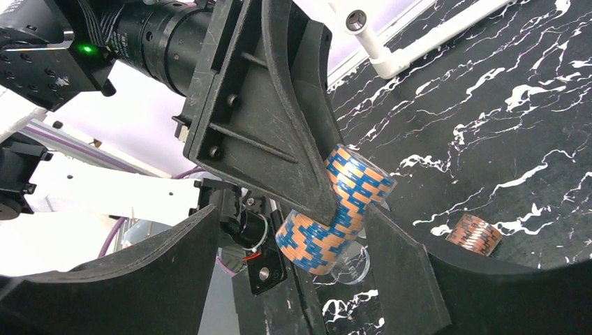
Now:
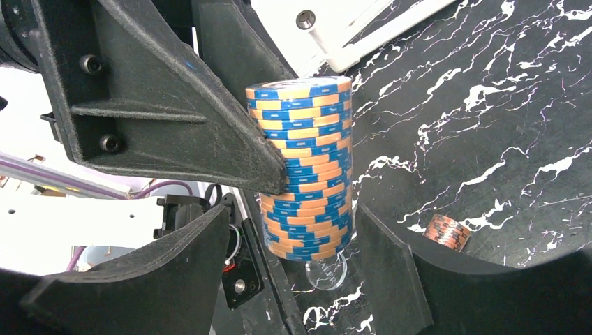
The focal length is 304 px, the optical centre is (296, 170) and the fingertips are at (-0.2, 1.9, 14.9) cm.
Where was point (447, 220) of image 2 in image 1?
[477, 221]
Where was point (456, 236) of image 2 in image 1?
[485, 237]
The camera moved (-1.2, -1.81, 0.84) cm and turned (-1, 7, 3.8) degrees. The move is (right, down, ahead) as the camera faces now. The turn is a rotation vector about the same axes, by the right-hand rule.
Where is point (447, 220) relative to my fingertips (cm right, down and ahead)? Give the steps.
Match in image 1: (477, 221)
Lens distortion: small
With the camera's turn undone = (477, 221) rotated by (1, -7, -3.8) degrees = (432, 202)
Disparity in y = 202 - 220 = -18 px
Pixels from centre = 202 - 170 = 32 px
Depth = (focal length × move down - pixels from centre × move ahead) / disparity = (304 × (-1.81) - 32 × 0.84) / (-18) = (-550.24 - 26.88) / (-18) = -577.12 / (-18) = 32.1 cm
Right of the camera ≈ 16.1 cm
Down from the camera ≈ 5.4 cm
From the fingertips = (right, down, depth) - fingertips = (16.1, 5.4, 32.1) - (-0.2, 1.9, 14.9) = (16.3, 3.5, 17.2) cm
Between the fingers? no
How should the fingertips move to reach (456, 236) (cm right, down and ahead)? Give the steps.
Match in image 1: (485, 237)
Lens distortion: small
With the camera's turn undone = (485, 237) rotated by (1, -7, -3.8) degrees = (440, 217)
Disparity in y = 217 - 236 = -19 px
Pixels from centre = 217 - 170 = 47 px
Depth = (focal length × move down - pixels from centre × move ahead) / disparity = (304 × (-1.81) - 47 × 0.84) / (-19) = (-550.24 - 39.48) / (-19) = -589.72 / (-19) = 31.0 cm
Right of the camera = (x - centre x) × depth / focal length = (456 - 296) × 31.0 / 304 = 16.3 cm
Down from the camera = (y - centre y) × depth / focal length = (236 - 170) × 31.0 / 304 = 6.7 cm
From the fingertips = (right, down, depth) - fingertips = (16.3, 6.7, 31.0) - (-0.2, 1.9, 14.9) = (16.5, 4.8, 16.1) cm
Between the fingers? no
